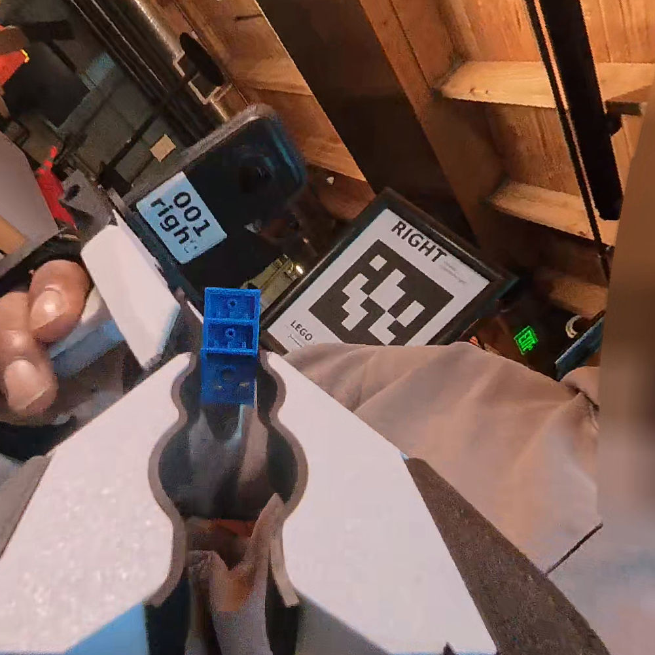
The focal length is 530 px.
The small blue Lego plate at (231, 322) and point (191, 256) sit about 6.0 in from each other.
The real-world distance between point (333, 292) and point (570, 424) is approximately 21.0 in.
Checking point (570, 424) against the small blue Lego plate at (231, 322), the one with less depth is the small blue Lego plate at (231, 322).
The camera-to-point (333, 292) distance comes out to 33.5 in.
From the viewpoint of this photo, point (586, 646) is 2.6 in away.
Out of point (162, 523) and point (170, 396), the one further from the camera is point (170, 396).
